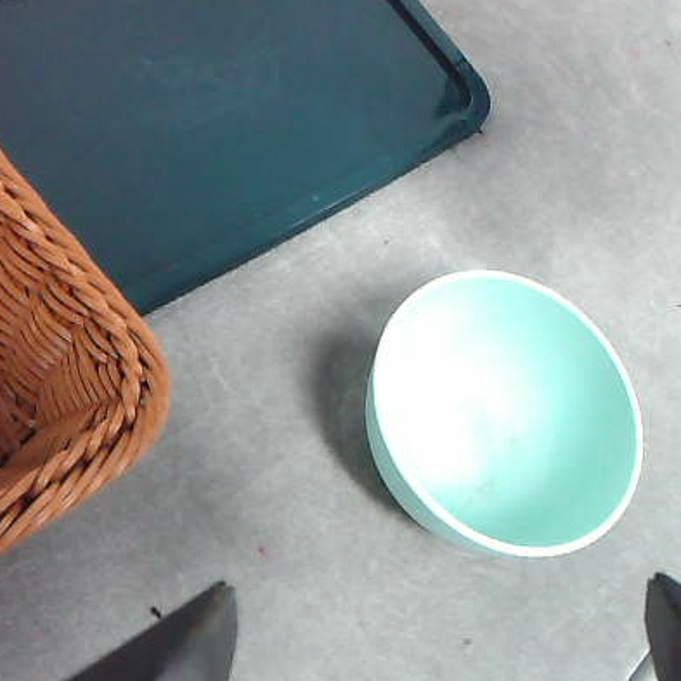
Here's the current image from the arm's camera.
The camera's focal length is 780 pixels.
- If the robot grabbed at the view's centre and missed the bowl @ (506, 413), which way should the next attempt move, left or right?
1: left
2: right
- 2: right
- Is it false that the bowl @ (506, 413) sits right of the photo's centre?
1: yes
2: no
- 2: no
